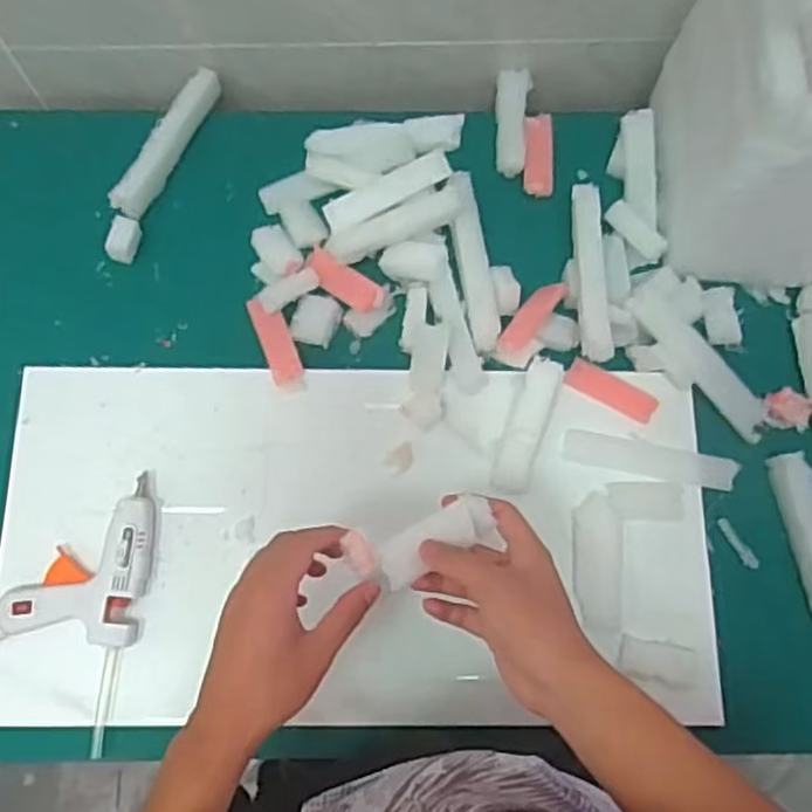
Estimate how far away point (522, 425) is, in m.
0.68
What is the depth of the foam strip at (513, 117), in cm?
77.2
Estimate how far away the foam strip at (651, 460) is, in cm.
69.2
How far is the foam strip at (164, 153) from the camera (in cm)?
75.6
